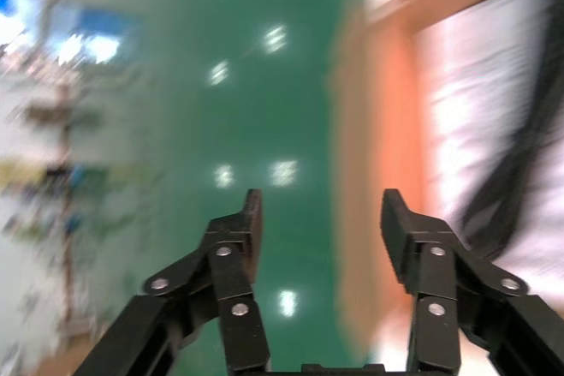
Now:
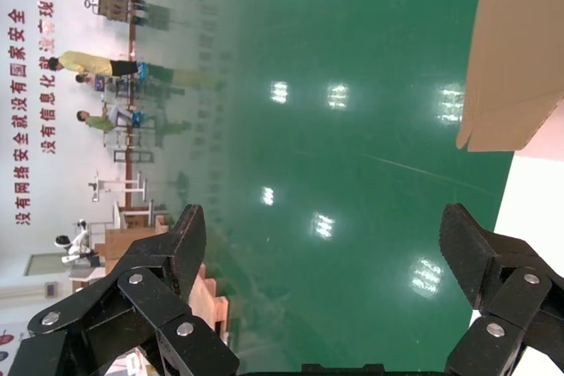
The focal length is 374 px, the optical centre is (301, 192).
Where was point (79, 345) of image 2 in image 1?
on the gripper
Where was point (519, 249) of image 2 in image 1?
on the gripper
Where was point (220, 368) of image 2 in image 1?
on the gripper
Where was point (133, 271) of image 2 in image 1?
on the gripper
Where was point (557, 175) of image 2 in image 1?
hidden
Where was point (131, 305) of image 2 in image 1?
on the gripper
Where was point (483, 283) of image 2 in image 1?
on the gripper
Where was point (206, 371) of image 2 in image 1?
on the gripper
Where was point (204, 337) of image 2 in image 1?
on the gripper
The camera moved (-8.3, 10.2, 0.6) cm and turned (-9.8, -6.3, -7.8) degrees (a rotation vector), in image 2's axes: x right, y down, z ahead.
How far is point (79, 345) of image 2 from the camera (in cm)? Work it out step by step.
Same point in image 1: it moves with the camera, so can't triangulate
Estimated depth: about 9.2 cm
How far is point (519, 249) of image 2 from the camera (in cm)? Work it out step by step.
Same point in image 1: it moves with the camera, so can't triangulate
Estimated depth: about 12.0 cm
